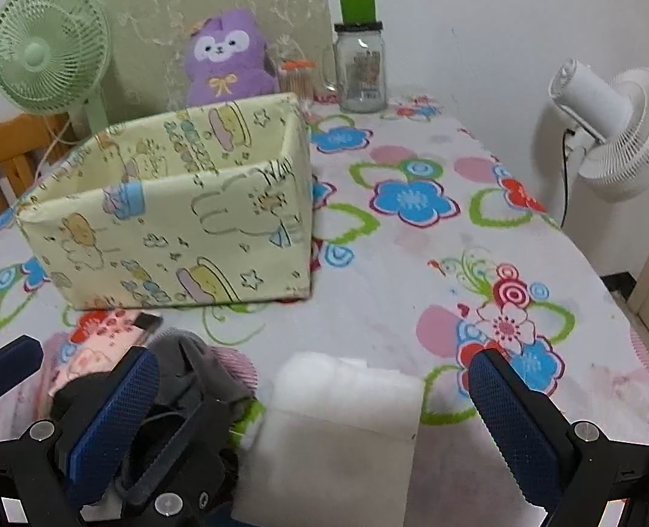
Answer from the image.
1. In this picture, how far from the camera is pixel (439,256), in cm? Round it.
27cm
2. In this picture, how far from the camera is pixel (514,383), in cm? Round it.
9cm
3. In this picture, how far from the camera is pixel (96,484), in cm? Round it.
7cm
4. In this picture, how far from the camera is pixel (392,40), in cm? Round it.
58cm
